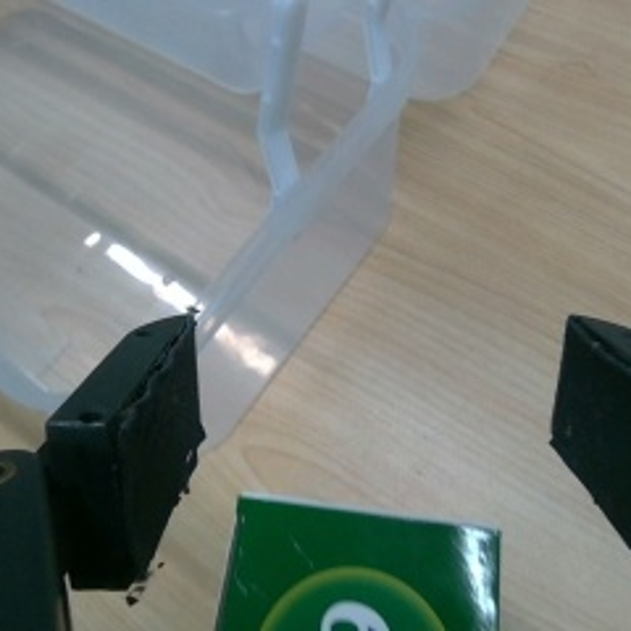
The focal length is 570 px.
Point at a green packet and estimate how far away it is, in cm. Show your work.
Position in the image: (335, 569)
Opposite edges: (230, 562), (498, 562)
Size in the image = 498 - 230 = 268 px
True size ≈ 7.2 cm
Distance from the camera = focal length * true size / size in the image = 570 * 7.2 / 268 = 15.3 cm
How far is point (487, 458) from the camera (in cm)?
23.9
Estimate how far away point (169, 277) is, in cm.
28.6
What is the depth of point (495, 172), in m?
0.30
